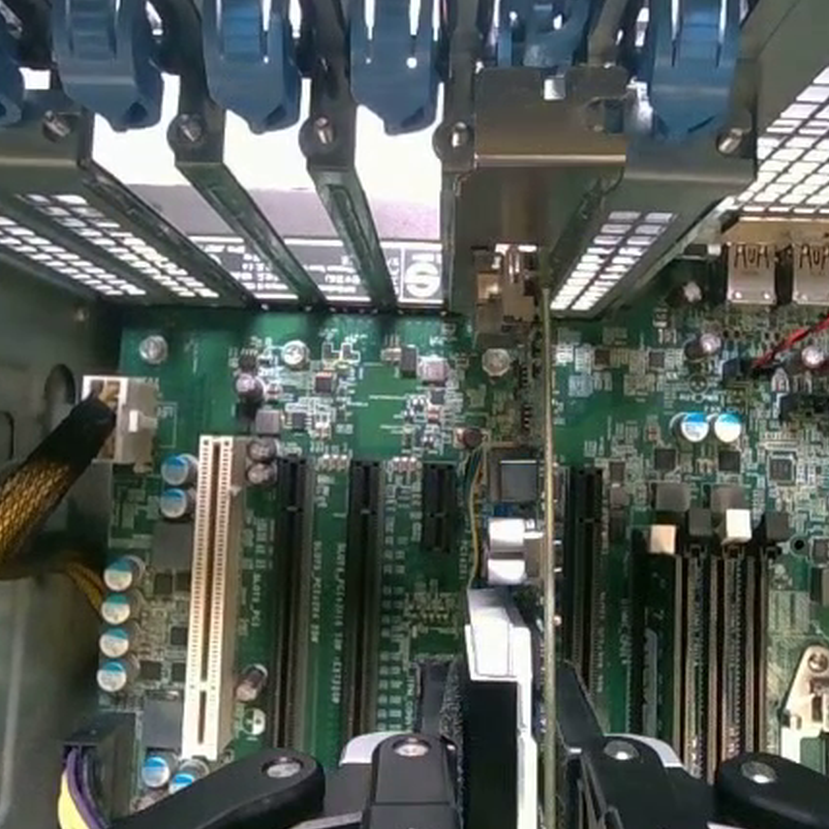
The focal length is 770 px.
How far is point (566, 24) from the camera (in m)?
0.10
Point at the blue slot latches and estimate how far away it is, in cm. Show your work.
Location: (250, 43)
Edges: (204, 55), (292, 45)
Apparent size = sqrt((292 - 204)**2 + (55 - 45)**2) = 89 px
Physical size ~ 1.2 cm
Distance from the camera = focal length * physical size / apparent size = 770 * 1.2 / 89 = 10.4 cm
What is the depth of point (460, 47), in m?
0.11
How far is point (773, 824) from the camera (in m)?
0.09
